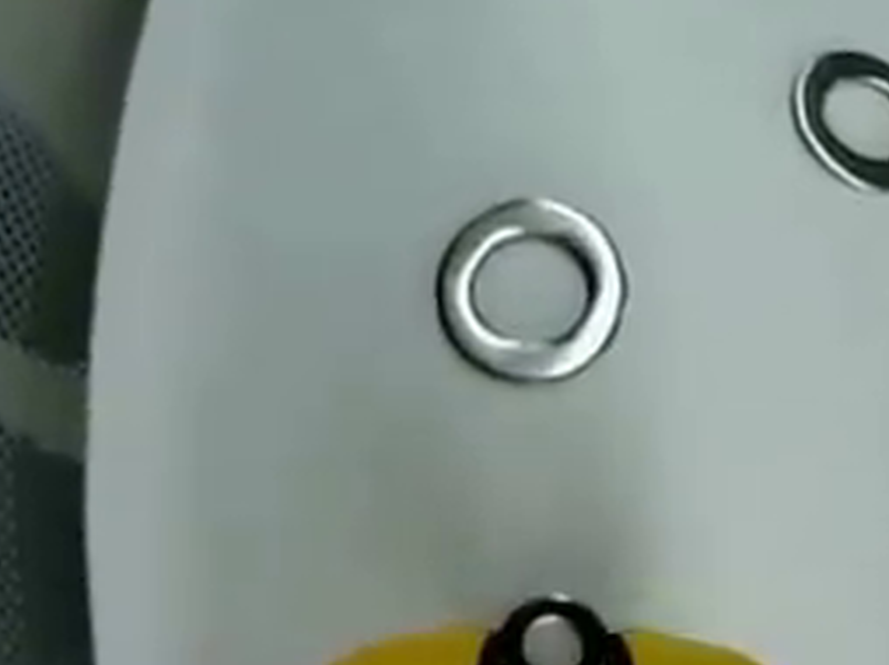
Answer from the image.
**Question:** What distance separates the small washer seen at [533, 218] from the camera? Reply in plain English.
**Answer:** 141 mm, roughly.

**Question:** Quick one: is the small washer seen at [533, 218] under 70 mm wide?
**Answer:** Yes

